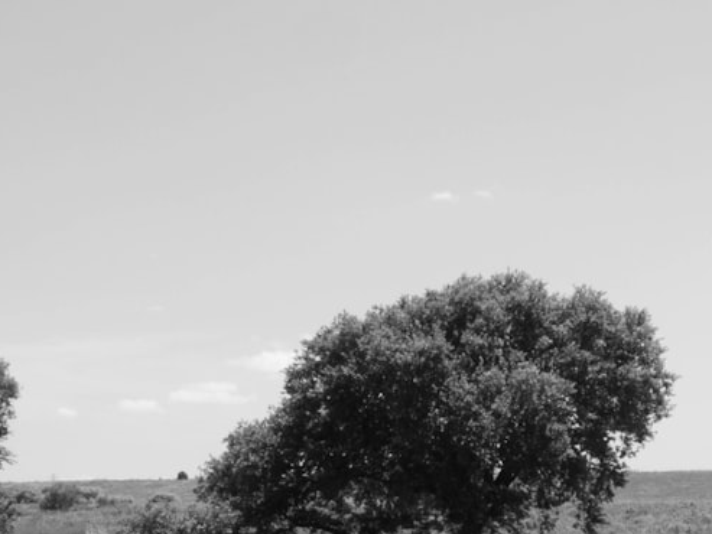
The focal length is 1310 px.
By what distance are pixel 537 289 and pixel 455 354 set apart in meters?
3.87

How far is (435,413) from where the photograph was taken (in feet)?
115

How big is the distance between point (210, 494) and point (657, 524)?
138 ft

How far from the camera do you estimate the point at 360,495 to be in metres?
37.4

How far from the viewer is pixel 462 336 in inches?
1454

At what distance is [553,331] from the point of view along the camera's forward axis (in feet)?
124

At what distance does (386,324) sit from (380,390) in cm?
247

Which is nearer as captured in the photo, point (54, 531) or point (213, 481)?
point (213, 481)

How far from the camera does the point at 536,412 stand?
34371 millimetres

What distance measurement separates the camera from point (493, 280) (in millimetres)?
38913

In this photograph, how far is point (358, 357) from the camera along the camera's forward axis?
121 feet

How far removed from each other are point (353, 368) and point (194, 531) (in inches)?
259

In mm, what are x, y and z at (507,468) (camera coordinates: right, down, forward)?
(4177, 5562, 35981)

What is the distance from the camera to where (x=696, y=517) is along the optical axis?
78.0 m

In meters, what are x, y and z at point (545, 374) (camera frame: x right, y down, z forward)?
(5.06, 2.89, 34.85)

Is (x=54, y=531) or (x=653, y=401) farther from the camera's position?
(x=54, y=531)

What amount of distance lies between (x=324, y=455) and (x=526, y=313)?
713 cm

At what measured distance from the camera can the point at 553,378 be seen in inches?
1376

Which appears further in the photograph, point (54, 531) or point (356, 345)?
point (54, 531)

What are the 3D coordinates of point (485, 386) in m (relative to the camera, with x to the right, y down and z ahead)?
(3.45, 3.17, 34.68)

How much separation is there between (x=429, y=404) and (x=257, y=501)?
617 cm
